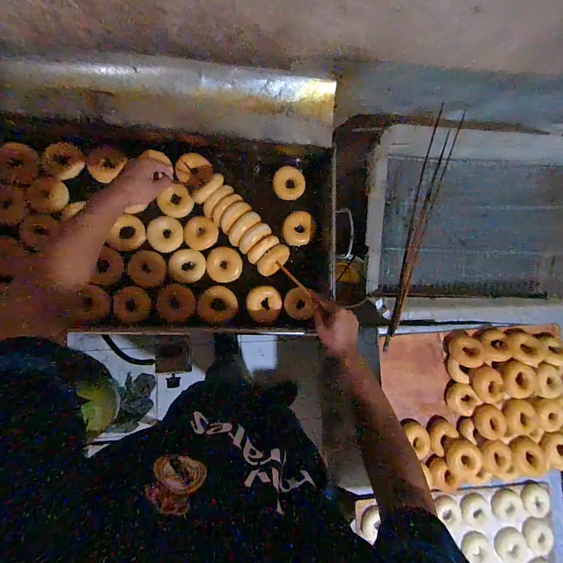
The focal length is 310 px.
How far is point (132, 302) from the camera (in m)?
0.733
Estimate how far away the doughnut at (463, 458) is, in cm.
83.4
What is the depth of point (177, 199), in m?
0.794
